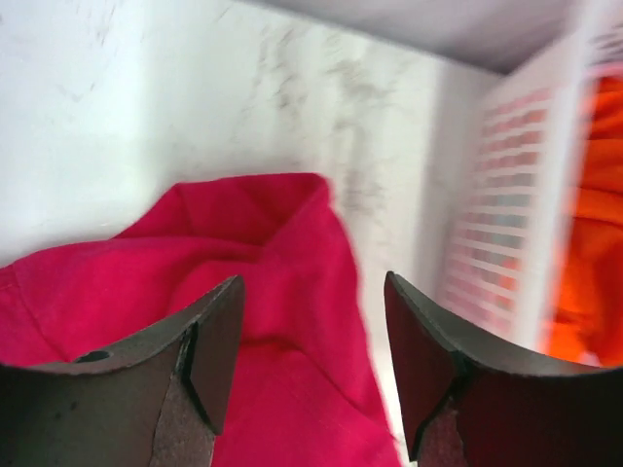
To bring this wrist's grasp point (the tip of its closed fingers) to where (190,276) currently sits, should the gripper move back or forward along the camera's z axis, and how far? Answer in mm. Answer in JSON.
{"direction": "forward", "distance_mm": 40}

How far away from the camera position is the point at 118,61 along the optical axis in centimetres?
17.6

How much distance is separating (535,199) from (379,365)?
0.466 ft

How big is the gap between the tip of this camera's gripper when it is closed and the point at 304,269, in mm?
57

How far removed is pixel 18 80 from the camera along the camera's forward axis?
0.164 m

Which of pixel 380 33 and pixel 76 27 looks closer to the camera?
pixel 76 27

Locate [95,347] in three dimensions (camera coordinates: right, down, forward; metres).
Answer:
(-0.106, 0.054, 0.181)

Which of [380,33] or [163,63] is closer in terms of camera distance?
[163,63]

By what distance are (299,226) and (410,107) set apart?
10.2cm

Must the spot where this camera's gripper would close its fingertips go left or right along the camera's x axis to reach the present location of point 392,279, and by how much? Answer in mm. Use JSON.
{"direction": "right", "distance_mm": 29}

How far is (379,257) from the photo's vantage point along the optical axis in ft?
0.772

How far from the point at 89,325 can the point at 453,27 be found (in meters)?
0.242

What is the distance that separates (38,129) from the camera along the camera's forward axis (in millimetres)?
169

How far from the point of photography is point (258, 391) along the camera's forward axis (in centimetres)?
20.6

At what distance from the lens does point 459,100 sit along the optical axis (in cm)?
24.1

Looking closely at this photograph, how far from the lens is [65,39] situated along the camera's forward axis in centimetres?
16.8

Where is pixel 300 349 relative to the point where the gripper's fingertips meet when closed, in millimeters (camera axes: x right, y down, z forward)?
(-7, 45, 61)

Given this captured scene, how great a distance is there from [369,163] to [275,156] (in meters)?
0.057

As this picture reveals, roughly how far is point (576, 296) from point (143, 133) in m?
0.232

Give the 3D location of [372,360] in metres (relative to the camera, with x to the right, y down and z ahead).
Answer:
(0.036, 0.080, 0.245)

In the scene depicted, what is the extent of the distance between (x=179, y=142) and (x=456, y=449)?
0.174 m

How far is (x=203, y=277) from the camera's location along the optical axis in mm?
190

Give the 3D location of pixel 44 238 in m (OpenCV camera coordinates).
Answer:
(-0.126, 0.002, 0.175)

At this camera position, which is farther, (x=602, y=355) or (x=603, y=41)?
(x=602, y=355)

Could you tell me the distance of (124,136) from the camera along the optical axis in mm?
181
